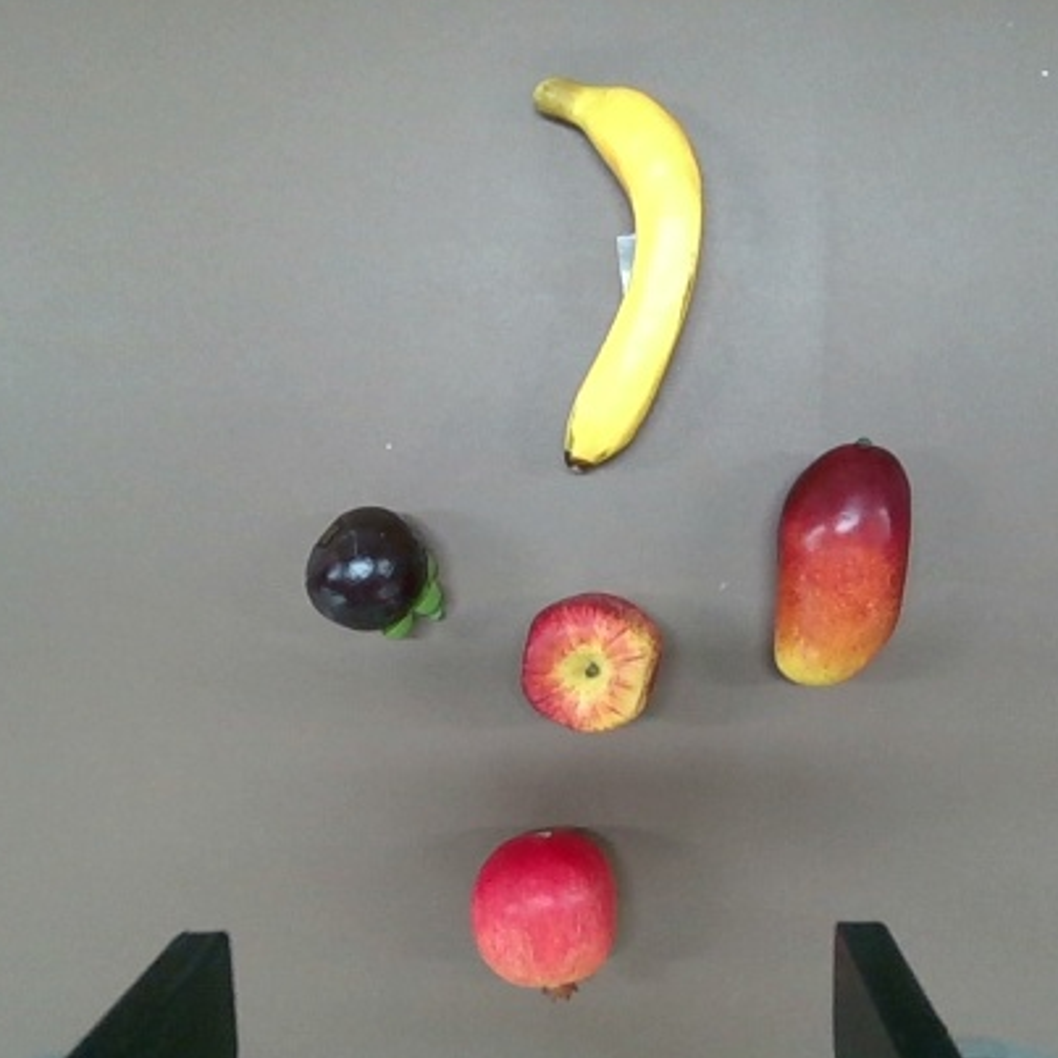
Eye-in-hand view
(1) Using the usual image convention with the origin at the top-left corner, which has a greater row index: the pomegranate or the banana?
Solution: the pomegranate
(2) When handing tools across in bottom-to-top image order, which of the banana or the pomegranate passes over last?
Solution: the banana
